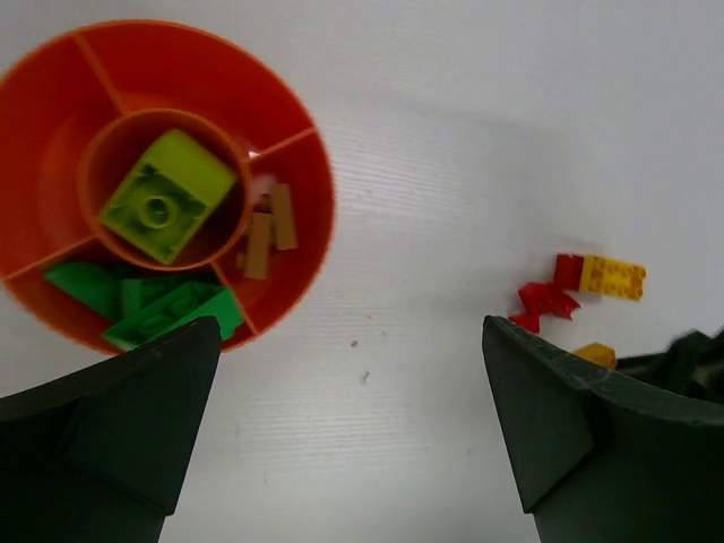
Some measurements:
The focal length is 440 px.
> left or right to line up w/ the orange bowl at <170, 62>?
Pretty sure it's left.
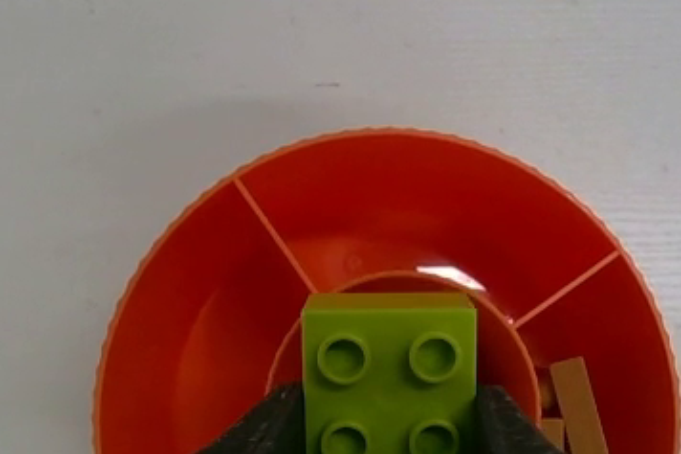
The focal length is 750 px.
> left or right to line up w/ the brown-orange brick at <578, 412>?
Pretty sure it's right.
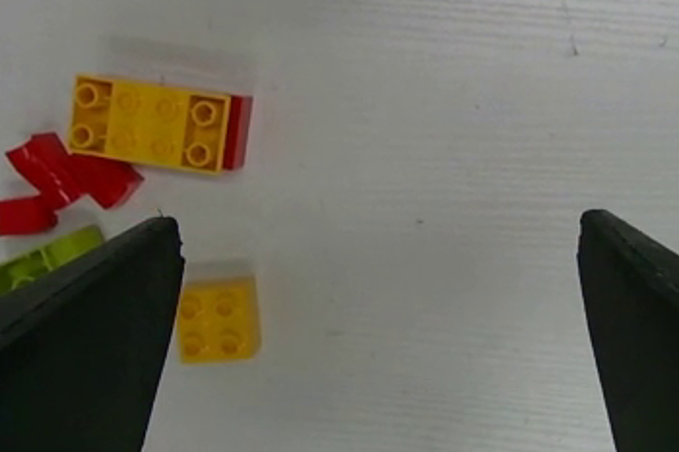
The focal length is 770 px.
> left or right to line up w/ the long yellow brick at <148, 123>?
Pretty sure it's left.
